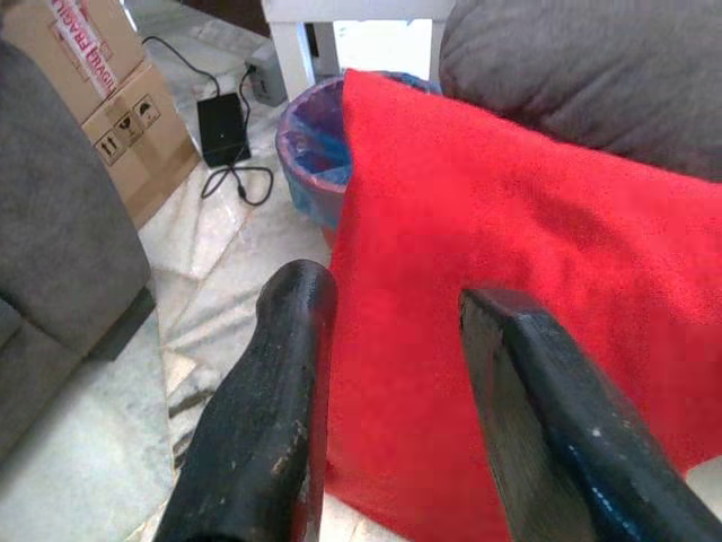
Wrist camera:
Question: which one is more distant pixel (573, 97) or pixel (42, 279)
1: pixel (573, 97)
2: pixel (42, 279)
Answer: 2

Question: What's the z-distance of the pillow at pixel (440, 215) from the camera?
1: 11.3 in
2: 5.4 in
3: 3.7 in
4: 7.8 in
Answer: 1

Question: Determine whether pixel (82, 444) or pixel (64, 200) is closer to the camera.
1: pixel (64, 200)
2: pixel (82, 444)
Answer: 1

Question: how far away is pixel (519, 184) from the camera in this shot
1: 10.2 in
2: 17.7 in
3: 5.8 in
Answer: 1

